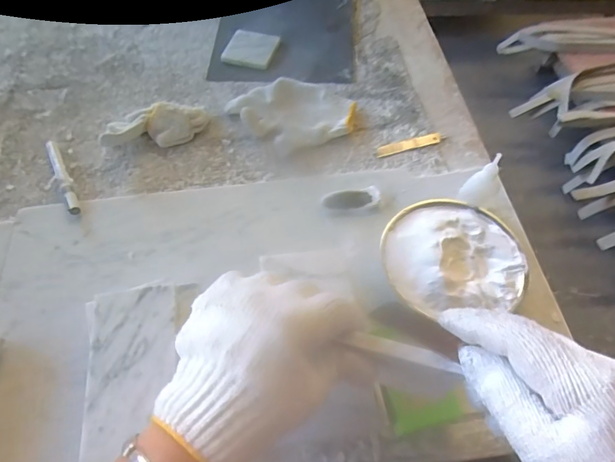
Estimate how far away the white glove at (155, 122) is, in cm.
59.0
